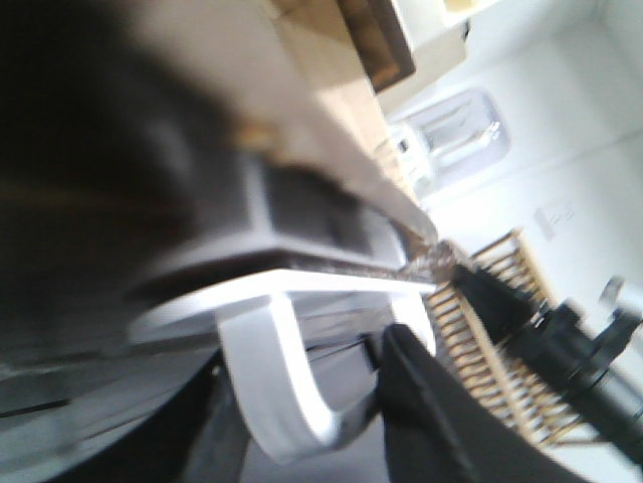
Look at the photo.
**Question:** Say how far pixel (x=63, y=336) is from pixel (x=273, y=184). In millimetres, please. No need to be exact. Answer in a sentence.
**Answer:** The real-world distance between pixel (x=63, y=336) and pixel (x=273, y=184) is approximately 84mm.

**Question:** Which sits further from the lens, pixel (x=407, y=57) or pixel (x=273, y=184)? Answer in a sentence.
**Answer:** Comparing how far pixel (x=273, y=184) and pixel (x=407, y=57) are from the camera, the farther is pixel (x=407, y=57).

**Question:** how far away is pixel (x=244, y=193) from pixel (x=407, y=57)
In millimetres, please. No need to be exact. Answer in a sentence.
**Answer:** Between pixel (x=407, y=57) and pixel (x=244, y=193), the distance is 311mm.

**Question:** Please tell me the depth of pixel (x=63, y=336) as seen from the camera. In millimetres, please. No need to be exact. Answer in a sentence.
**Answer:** Pixel (x=63, y=336) appears at a camera distance of 121mm.

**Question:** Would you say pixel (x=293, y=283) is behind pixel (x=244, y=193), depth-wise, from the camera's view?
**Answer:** yes

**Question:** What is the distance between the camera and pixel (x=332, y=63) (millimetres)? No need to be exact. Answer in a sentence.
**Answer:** The distance from the camera to pixel (x=332, y=63) comes out to 302mm.

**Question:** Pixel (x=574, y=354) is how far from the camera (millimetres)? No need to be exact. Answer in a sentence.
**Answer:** The picture puts pixel (x=574, y=354) at a depth of 416mm.

